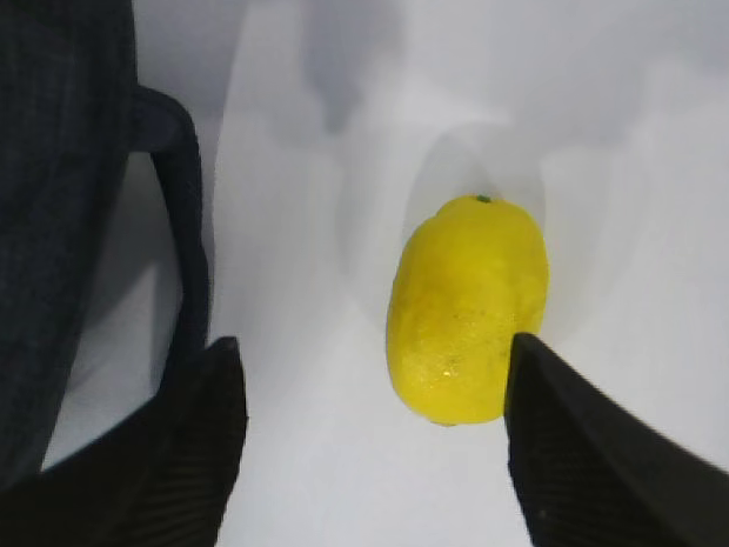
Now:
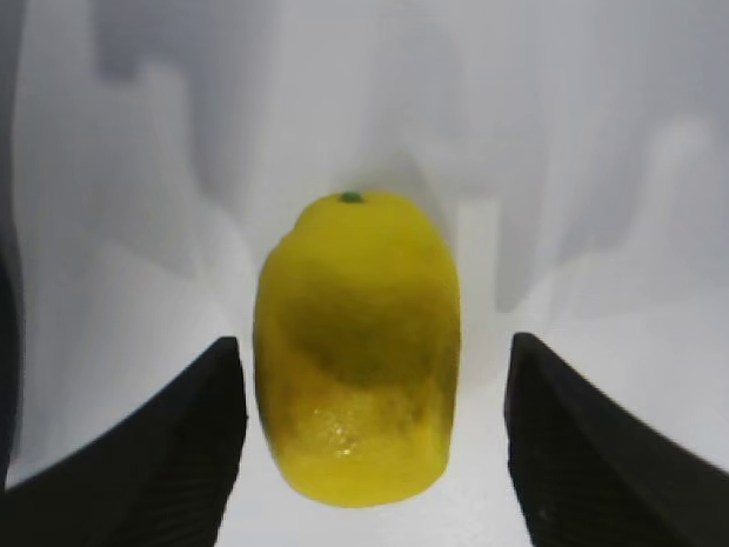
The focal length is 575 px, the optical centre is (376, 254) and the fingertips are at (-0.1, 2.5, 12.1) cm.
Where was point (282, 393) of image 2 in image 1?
[413, 318]
